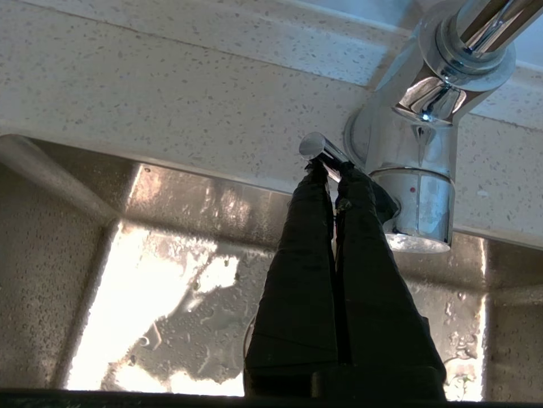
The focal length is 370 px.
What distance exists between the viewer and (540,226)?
0.801 ft

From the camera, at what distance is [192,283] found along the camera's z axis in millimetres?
426

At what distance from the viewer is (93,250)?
41.1cm

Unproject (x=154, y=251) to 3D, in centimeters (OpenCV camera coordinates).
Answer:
(-13.2, 5.5, 43.0)

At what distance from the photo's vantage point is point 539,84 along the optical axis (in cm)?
22.2

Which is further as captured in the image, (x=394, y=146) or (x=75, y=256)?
(x=75, y=256)

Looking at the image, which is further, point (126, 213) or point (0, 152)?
point (126, 213)

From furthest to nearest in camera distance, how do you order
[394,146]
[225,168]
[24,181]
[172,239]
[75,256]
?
1. [172,239]
2. [75,256]
3. [24,181]
4. [225,168]
5. [394,146]

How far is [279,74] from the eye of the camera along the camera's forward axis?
10.06 inches

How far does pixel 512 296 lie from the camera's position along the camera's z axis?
15.40 inches

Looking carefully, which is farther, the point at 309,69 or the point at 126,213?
the point at 126,213

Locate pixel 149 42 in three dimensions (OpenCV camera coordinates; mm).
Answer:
(-81, -109, 255)

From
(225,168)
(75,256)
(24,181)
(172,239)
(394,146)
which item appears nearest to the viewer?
(394,146)

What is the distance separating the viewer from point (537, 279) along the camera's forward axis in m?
0.331

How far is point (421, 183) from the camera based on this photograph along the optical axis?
162mm

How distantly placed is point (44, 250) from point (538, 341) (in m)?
0.480

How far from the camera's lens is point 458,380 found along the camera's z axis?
1.348 ft

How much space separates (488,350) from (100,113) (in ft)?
1.524

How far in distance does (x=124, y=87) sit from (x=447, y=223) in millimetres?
214

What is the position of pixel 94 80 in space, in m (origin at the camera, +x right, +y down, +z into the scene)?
(-0.114, -0.080, 0.248)

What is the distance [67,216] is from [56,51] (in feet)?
0.501

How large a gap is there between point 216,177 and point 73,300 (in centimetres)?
25.4

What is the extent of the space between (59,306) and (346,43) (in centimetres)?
35.1
